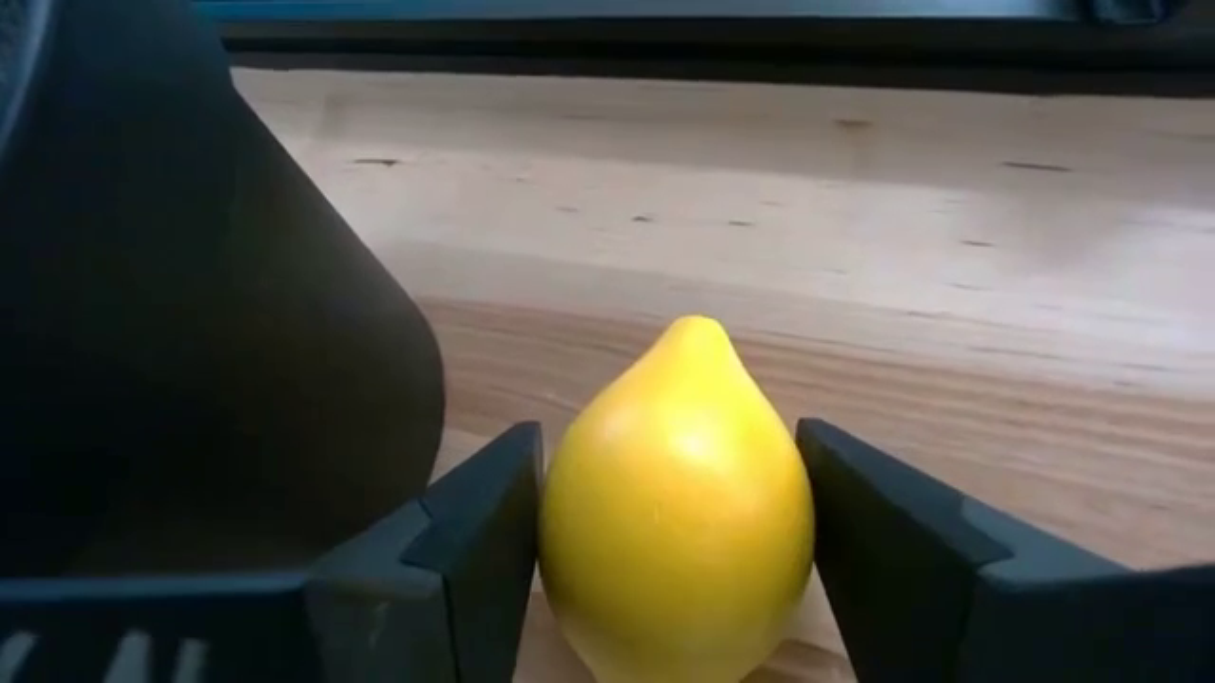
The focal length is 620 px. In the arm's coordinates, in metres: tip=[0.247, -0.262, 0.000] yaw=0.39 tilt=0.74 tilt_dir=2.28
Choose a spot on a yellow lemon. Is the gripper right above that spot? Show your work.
Yellow lemon: at (676, 515)
Where the gripper would land: (680, 447)
Offset right in the picture ≈ 0.004 m
Offset up in the picture ≈ -0.014 m
Picture right, in the arm's axes = (cos(yaw), sin(yaw)) = (cos(0.39), sin(0.39)) = (0.925, 0.380)
Picture up, in the arm's axes = (-sin(yaw), cos(yaw)) = (-0.380, 0.925)
Move = offset right · picture right + offset up · picture up = 0.004 · (0.925, 0.380) + (-0.014) · (-0.380, 0.925) = (0.009, -0.011) m
New position = tip + move = (0.247, -0.262) + (0.009, -0.011) = (0.256, -0.273) m
Distance to move = √(0.009² + (-0.011)²) = 0.014 m
Lined up (within 0.02 m)? 0.014 < 0.02, so yes
